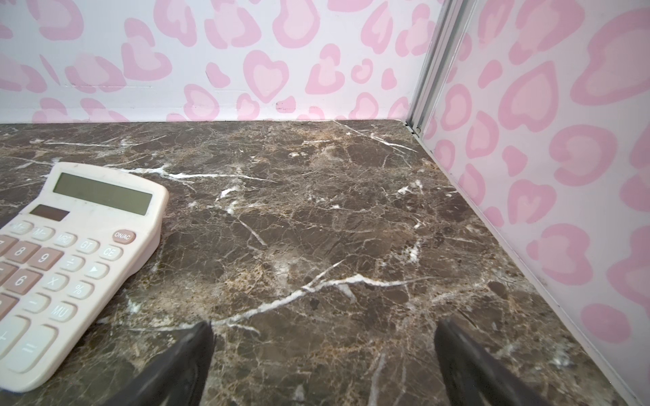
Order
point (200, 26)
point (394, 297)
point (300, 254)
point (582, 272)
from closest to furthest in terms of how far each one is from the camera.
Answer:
point (394, 297)
point (300, 254)
point (582, 272)
point (200, 26)

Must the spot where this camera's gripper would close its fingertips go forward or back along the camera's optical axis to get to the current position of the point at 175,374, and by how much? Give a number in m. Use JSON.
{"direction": "back", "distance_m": 0.021}

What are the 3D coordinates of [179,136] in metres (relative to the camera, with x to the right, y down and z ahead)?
(-0.216, -0.096, 0.340)

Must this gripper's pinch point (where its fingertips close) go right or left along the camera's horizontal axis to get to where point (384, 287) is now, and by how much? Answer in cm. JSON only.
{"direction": "right", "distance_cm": 5.6}

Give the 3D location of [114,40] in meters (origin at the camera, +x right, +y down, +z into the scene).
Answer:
(-0.295, -0.217, 0.320)

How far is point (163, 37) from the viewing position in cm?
32.7

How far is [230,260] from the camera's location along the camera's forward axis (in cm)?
20.9

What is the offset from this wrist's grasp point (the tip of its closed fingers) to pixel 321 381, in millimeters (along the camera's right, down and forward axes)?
(-1, 63, 61)

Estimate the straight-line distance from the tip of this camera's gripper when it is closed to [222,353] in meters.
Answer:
0.109

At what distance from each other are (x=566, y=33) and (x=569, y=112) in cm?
7.7

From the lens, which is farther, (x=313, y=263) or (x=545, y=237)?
(x=545, y=237)

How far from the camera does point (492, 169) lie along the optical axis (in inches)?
13.14

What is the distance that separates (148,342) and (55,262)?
0.310 feet

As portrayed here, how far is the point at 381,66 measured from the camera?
0.403 m

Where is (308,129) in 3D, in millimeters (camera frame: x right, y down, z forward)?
(-25, -117, 382)

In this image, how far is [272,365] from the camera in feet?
0.521

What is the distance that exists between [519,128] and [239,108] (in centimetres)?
42.7

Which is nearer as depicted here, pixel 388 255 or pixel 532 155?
pixel 388 255

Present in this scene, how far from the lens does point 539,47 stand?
264 mm

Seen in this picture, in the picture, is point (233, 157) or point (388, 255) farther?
point (233, 157)

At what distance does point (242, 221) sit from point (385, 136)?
27.0 cm

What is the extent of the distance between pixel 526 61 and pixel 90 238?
488mm

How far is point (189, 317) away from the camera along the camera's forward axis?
0.572 ft

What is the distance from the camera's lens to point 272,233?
0.234m

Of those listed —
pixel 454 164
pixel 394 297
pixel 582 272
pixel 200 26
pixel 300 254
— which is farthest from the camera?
pixel 454 164

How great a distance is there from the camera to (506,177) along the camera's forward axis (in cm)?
31.5

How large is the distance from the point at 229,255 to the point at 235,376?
3.60 inches
